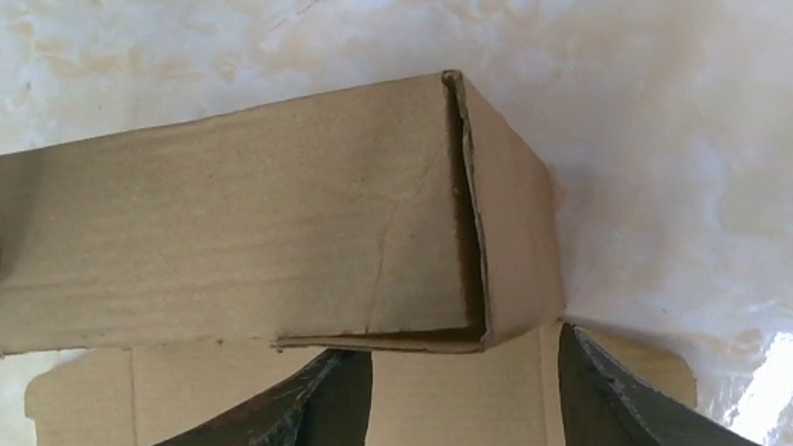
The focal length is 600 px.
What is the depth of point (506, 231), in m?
0.133
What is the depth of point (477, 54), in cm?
20.5
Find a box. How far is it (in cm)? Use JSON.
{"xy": [378, 217], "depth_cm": 11.7}
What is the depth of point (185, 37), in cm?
23.8
